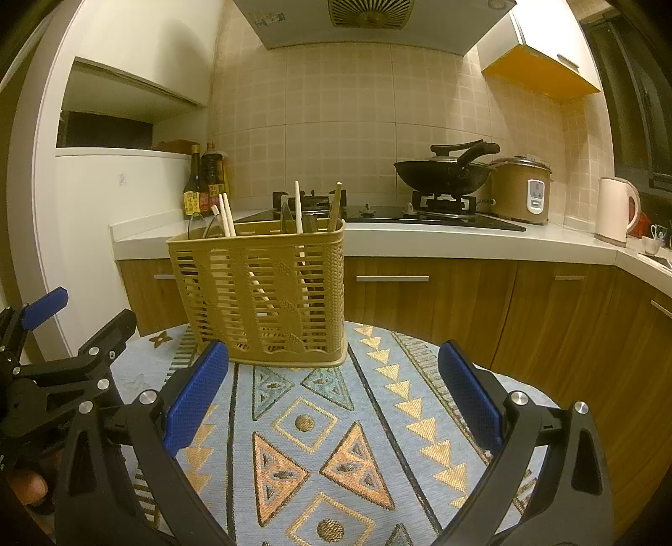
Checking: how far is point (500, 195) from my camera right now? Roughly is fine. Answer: 32 in
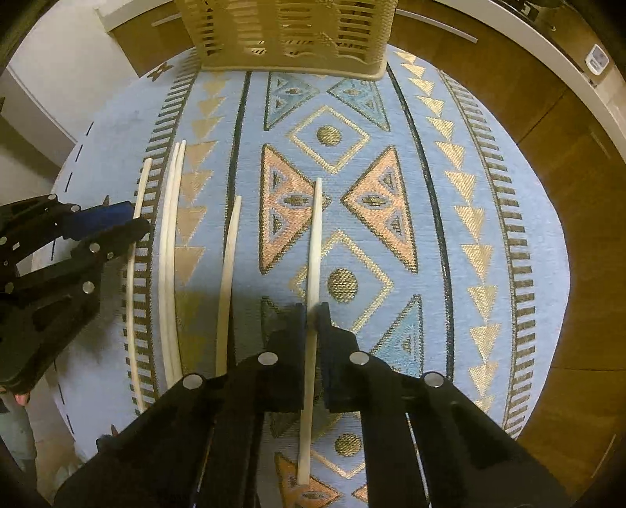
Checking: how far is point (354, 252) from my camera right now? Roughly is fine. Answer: 5 in
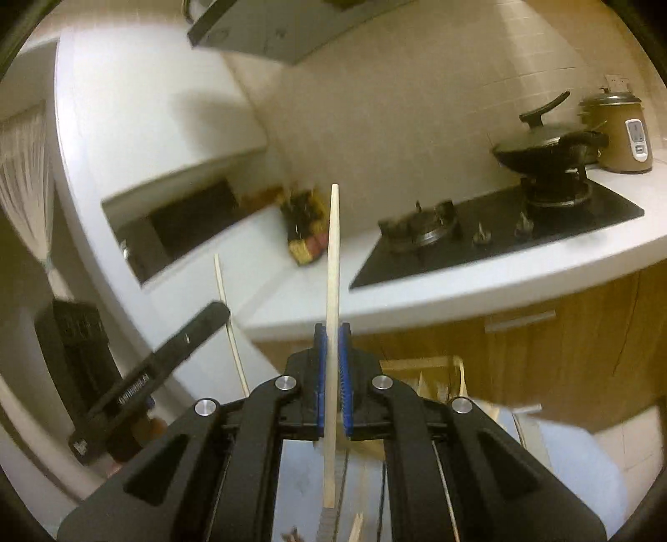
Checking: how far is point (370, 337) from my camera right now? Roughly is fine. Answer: 21 in
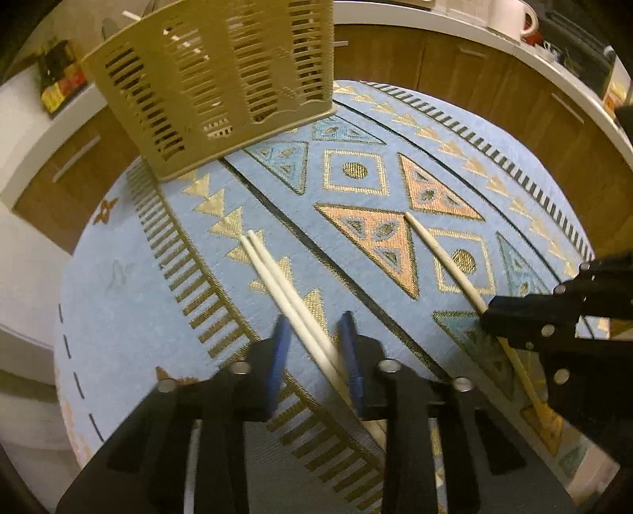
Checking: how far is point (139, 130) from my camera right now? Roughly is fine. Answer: 5 in
